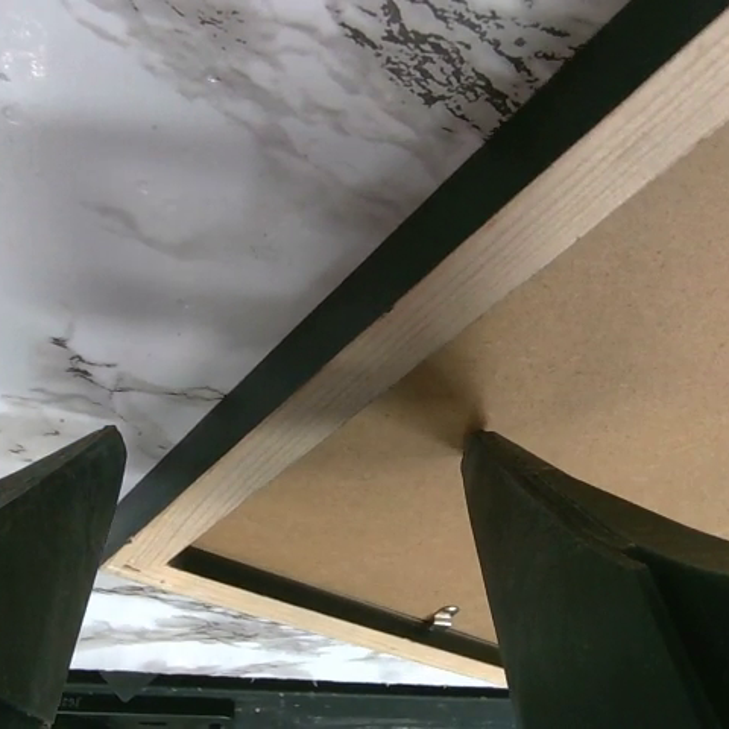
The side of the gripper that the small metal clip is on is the right.
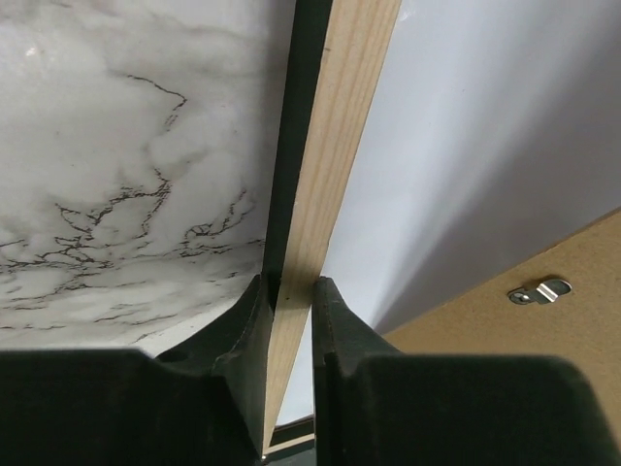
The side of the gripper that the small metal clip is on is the right.
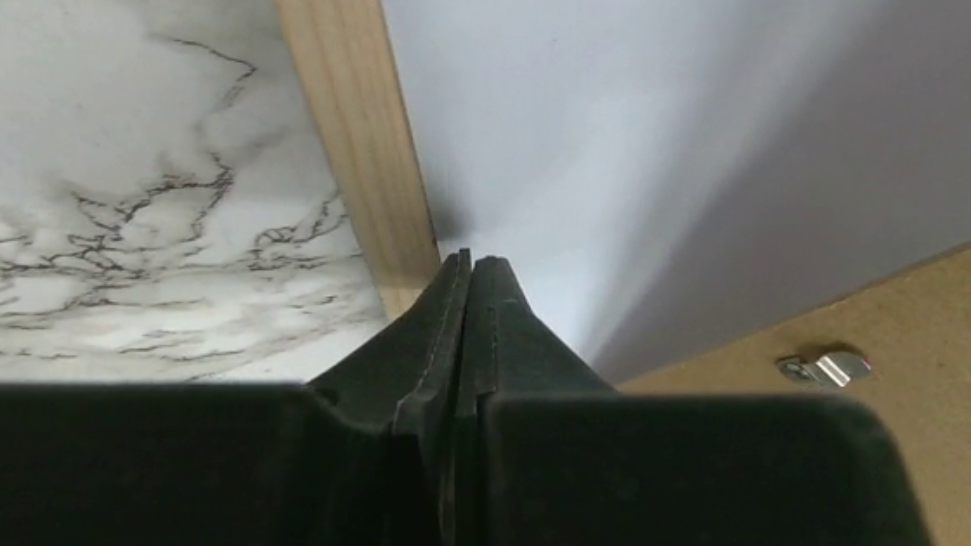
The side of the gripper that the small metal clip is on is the right.
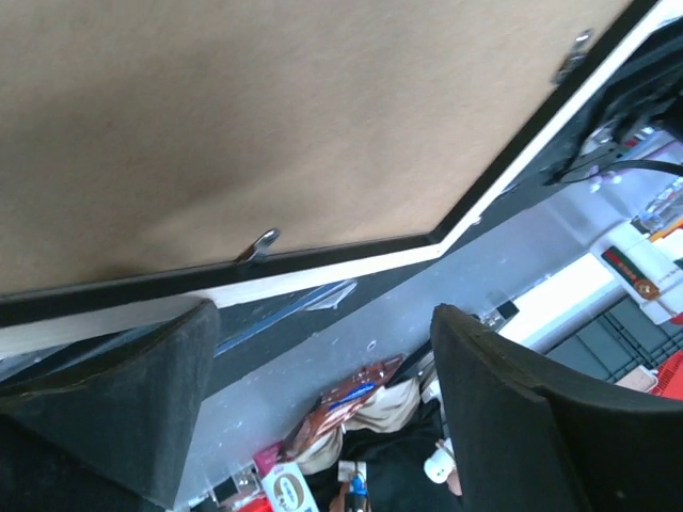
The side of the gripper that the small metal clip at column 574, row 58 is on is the right.
